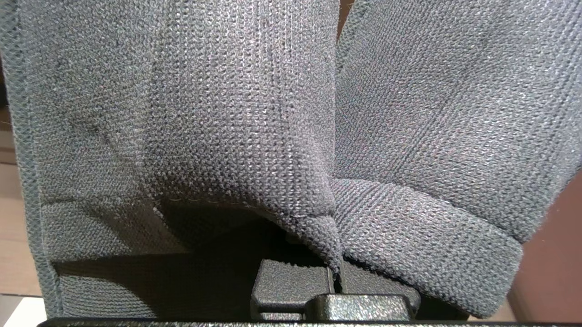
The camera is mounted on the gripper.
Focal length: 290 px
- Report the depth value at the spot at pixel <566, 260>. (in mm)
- 634 millimeters.
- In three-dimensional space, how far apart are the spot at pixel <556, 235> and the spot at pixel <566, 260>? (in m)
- 0.056 meters.
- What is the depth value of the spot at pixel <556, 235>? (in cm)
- 66.3 centimeters.
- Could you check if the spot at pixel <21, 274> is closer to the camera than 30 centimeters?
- No.
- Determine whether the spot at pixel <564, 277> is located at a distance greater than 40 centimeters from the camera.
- Yes.
